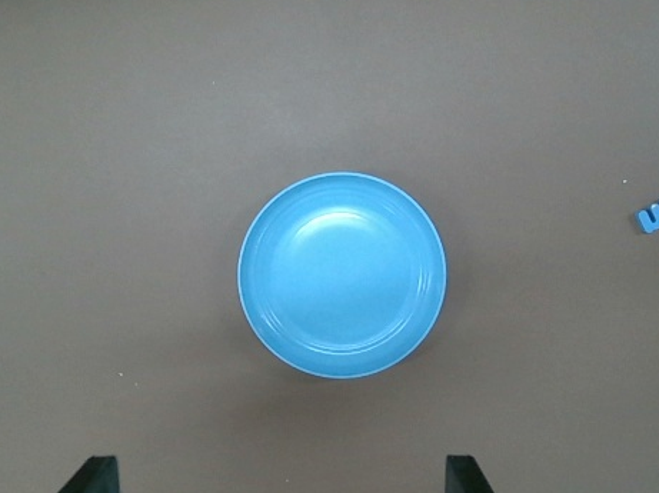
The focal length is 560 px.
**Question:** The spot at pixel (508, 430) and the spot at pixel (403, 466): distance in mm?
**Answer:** 114 millimeters

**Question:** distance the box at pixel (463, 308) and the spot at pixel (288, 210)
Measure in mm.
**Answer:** not in view

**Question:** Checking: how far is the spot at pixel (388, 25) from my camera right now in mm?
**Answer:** 531 millimeters

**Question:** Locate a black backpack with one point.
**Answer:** black backpack not found

